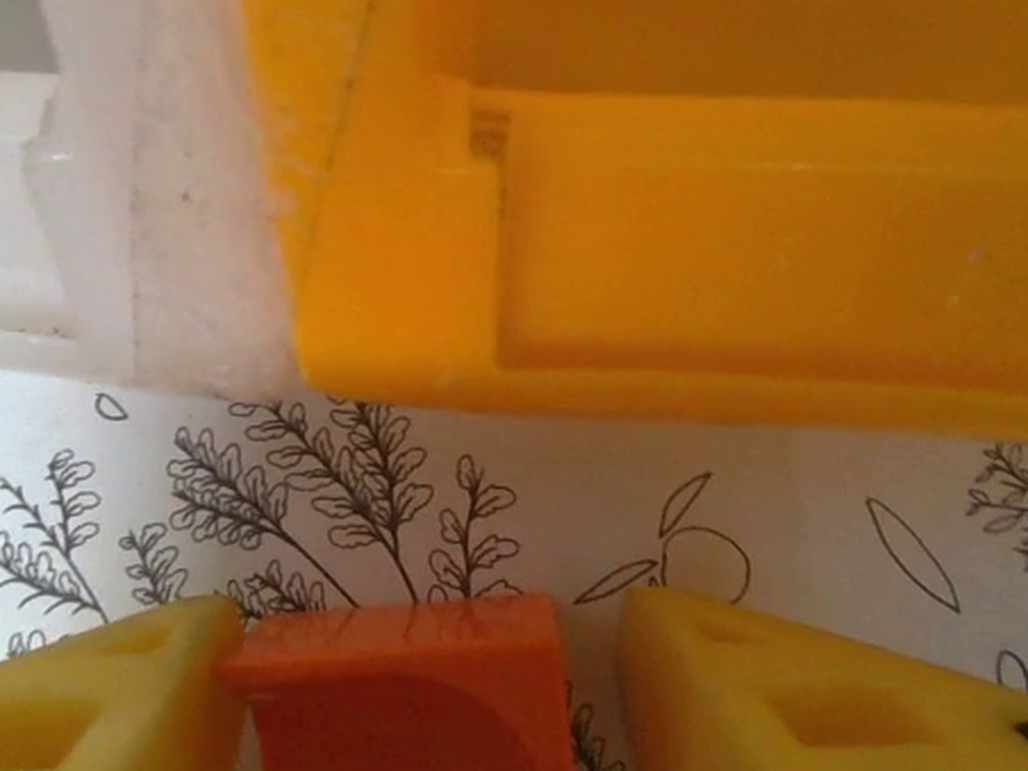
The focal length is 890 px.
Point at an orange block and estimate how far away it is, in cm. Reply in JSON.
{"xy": [403, 742], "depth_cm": 8.2}
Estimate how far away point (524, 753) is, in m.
0.080
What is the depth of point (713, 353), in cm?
6.2
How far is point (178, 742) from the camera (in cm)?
6.7
